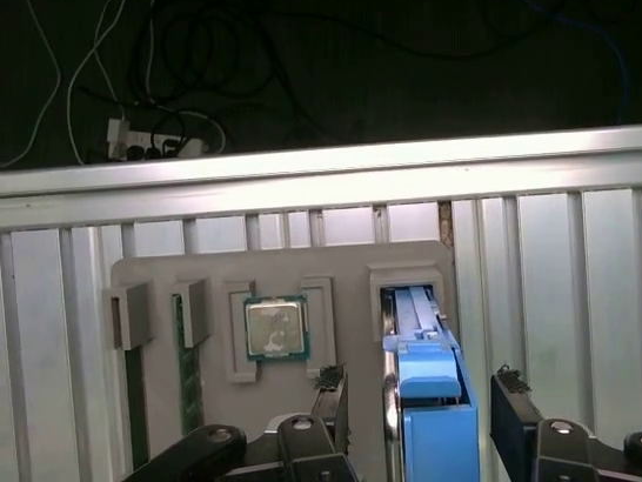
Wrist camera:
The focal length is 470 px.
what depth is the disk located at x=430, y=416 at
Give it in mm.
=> I'd say 128 mm.
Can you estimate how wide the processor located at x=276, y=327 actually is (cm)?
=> It measures about 3.6 cm.
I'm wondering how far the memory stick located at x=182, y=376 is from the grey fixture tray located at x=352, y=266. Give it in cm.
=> roughly 11.3 cm
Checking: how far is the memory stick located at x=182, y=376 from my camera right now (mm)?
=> Approximately 259 mm.
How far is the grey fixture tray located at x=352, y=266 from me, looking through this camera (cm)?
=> 27.9 cm.
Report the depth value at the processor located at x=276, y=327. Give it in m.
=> Looks like 0.268 m.
